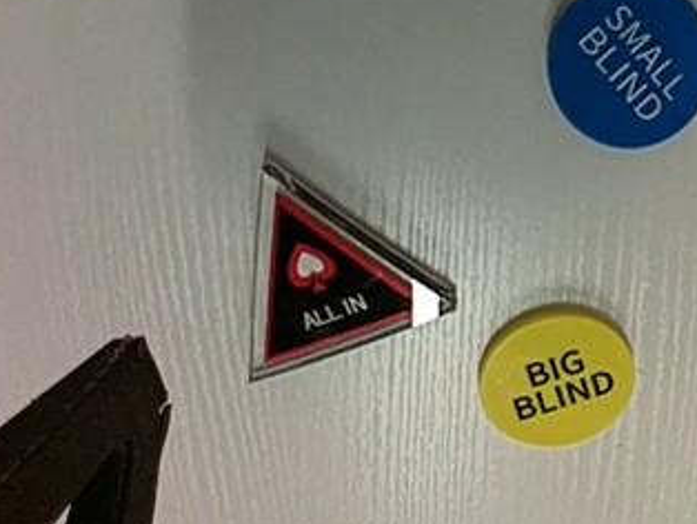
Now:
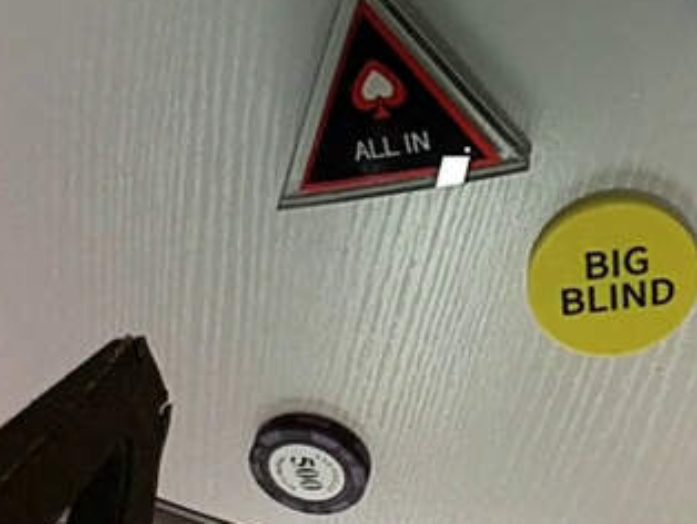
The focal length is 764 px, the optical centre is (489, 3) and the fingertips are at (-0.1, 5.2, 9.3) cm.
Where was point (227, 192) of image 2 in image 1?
[203, 373]
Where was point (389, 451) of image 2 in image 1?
out of view
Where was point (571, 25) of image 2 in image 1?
[466, 178]
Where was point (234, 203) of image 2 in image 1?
[211, 381]
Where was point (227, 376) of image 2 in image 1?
out of view
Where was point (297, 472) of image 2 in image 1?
out of view
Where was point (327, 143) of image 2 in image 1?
[278, 319]
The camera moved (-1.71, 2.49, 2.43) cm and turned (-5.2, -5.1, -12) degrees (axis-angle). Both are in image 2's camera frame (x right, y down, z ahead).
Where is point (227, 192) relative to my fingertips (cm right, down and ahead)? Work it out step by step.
Match in image 1: (203, 373)
Lens distortion: too large to triangulate
Depth ≈ 20.8 cm
Right of the camera ≈ -7.6 cm
Down from the camera ≈ 5.4 cm
From the fingertips = (right, down, depth) - fingertips = (-7.6, 5.4, 20.8) - (-0.1, 5.2, 9.3) = (-7.5, 0.2, 11.5) cm
Between the fingers? no
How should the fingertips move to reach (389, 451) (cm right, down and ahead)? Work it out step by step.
Match in image 1: out of view, so can't triangulate
Depth ≈ 21.8 cm
Right of the camera ≈ -3.3 cm
Down from the camera ≈ 14.6 cm
From the fingertips = (right, down, depth) - fingertips = (-3.3, 14.6, 21.8) - (-0.1, 5.2, 9.3) = (-3.2, 9.4, 12.5) cm
Between the fingers? no
